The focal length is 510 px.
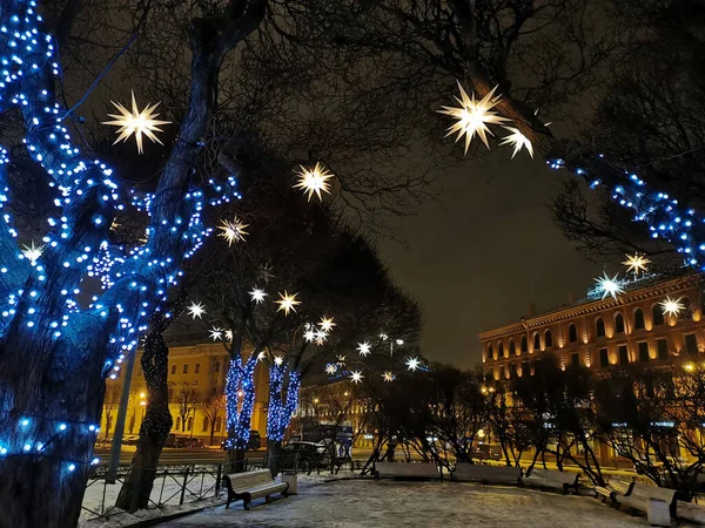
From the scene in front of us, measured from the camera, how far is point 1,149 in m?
5.18

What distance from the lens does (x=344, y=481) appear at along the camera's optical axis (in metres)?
19.5

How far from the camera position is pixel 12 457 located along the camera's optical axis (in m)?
4.14

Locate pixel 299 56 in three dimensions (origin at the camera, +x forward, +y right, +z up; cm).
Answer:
(830, -87, 337)

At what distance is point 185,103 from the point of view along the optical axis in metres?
9.20

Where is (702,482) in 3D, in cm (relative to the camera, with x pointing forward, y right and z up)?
(1802, 1233, -773)

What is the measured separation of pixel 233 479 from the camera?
12039 mm

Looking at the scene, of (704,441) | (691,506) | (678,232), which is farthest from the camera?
(704,441)

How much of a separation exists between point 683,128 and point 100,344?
11.2m

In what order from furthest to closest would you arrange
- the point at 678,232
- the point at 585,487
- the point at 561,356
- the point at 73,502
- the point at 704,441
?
the point at 561,356, the point at 704,441, the point at 585,487, the point at 678,232, the point at 73,502

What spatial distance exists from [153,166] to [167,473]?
7213 millimetres

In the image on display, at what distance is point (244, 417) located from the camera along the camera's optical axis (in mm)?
17703

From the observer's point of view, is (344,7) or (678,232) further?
(344,7)

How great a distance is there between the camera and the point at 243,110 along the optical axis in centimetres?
820

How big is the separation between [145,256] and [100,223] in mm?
555

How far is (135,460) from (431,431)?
50.3 ft

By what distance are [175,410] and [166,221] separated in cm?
6188

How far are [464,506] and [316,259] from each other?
924 centimetres

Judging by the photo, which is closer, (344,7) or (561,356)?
(344,7)

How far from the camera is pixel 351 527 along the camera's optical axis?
32.7ft

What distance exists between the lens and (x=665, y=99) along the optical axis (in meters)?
10.5

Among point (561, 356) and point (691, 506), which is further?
point (561, 356)

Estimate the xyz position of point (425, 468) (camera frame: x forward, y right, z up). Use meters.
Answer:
(20.22, 2.91, -8.12)
